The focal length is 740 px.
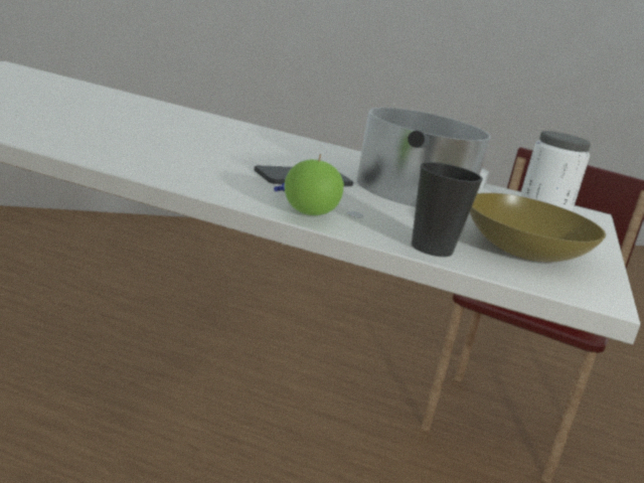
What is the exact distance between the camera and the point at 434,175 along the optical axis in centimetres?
91.0

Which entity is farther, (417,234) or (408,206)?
(408,206)

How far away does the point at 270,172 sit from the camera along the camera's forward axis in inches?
44.98

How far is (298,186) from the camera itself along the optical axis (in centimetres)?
97.1

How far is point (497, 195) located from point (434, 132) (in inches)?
9.14

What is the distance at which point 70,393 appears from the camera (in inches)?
83.70

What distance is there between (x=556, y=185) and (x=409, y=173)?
26.6 centimetres

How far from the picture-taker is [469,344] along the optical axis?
8.437 ft

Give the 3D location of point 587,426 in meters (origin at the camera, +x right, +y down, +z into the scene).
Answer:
(0.893, 0.622, 2.499)

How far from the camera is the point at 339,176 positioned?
3.249 ft

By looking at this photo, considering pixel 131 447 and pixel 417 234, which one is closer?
pixel 417 234

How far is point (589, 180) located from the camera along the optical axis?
2285mm

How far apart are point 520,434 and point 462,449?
0.256 m

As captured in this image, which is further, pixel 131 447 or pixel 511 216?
pixel 131 447

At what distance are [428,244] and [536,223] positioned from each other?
0.246 m

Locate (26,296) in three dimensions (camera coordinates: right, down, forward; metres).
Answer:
(-1.041, 0.193, 2.614)

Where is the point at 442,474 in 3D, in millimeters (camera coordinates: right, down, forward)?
(340, 659, 2098)

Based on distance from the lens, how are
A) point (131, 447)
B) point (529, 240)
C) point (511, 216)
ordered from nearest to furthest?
point (529, 240), point (511, 216), point (131, 447)

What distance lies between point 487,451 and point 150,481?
3.323 ft

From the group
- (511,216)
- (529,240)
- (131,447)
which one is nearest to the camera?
(529,240)

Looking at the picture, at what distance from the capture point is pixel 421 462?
213.3 centimetres

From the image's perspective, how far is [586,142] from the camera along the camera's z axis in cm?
121.6

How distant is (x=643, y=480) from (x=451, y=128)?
1544mm
